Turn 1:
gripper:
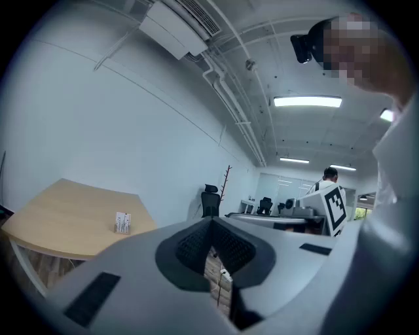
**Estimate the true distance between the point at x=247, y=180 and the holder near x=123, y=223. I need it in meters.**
3.89 m

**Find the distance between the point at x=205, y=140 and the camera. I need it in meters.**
1.78 m

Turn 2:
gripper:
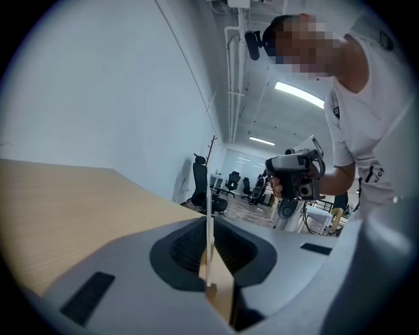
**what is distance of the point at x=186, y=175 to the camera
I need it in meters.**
1.70 m

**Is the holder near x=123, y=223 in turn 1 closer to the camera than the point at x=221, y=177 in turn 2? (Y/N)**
Y

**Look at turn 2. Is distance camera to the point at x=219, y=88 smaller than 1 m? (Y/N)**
N

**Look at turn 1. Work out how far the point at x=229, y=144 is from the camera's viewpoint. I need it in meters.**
2.41 m

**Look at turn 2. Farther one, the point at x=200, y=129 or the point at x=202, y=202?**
The point at x=200, y=129

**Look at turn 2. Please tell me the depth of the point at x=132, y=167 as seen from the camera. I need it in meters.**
0.68 m

